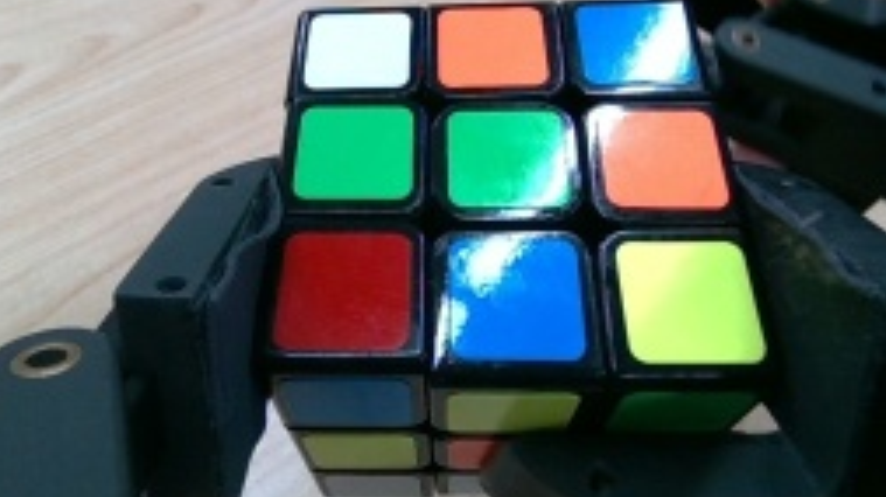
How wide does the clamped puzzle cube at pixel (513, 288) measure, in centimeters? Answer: 5.5
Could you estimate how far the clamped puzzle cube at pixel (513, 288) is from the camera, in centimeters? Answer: 8.7
